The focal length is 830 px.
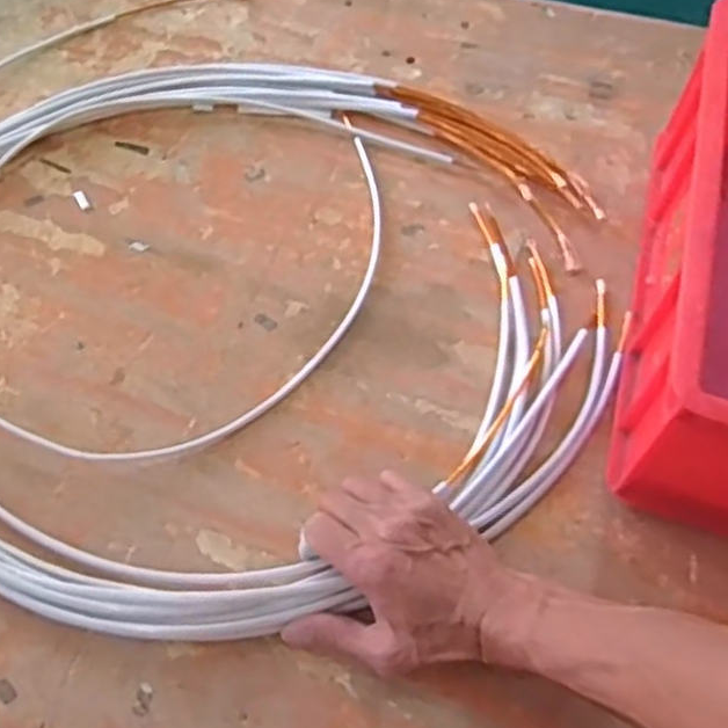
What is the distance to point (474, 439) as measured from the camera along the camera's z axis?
64.0 cm

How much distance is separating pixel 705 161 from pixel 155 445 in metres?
0.433

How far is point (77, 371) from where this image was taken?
635mm

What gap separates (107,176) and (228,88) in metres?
0.166

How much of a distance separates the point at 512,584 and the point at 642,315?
0.875 feet

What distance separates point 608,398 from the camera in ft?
2.176

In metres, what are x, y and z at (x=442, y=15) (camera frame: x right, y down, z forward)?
(0.082, -0.382, 0.907)

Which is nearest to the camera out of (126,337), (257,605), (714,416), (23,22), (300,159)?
(714,416)

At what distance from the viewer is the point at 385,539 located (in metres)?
0.533

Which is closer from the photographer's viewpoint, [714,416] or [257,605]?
[714,416]

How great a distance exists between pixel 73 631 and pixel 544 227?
0.505 meters

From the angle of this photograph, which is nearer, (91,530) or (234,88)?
(91,530)

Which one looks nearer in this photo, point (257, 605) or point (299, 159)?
point (257, 605)

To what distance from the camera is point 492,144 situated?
2.575ft

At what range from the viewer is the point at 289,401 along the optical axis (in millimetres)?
640

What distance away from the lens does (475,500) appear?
61.3cm

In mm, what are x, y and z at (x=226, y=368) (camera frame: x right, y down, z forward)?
(-110, 3, 646)

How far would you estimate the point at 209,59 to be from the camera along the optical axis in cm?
85.1

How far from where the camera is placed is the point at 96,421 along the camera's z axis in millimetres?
613

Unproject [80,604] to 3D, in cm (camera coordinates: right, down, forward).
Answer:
(-18.8, 15.8, 53.7)

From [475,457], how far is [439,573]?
0.121 metres

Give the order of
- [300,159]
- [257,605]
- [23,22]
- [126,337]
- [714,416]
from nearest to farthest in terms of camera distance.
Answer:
[714,416], [257,605], [126,337], [300,159], [23,22]

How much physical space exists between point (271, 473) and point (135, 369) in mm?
140
